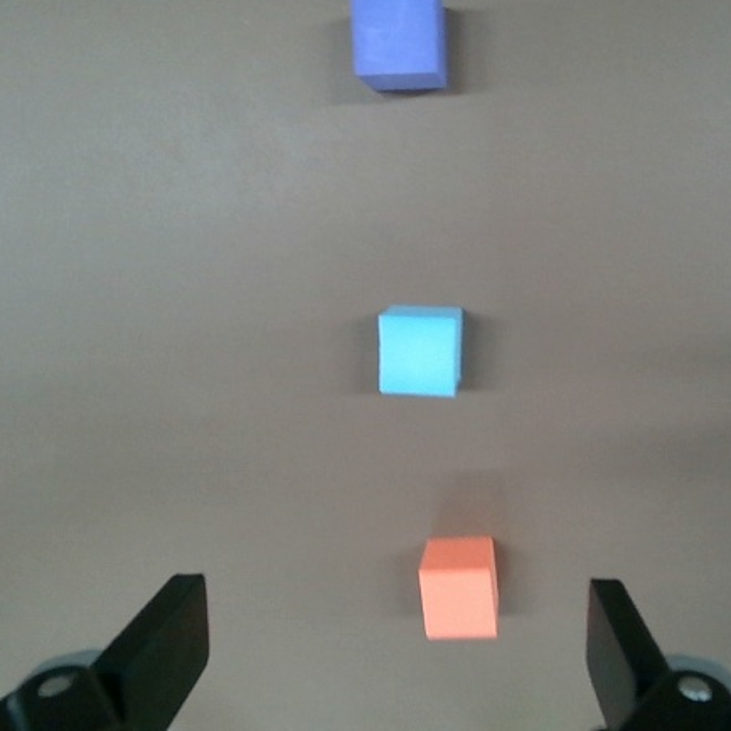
Which side of the fingers is the blue block seen at <400, 21> on, and how far over? Answer: 0.7 inches to the left
Gripper frame: the blue block seen at <400, 21>'s up/down offset from the tool axis? Answer: 10.2 inches up
How far should I advance the hand so its fingertips are level with the blue block seen at <400, 21>? Answer: 12.6 inches
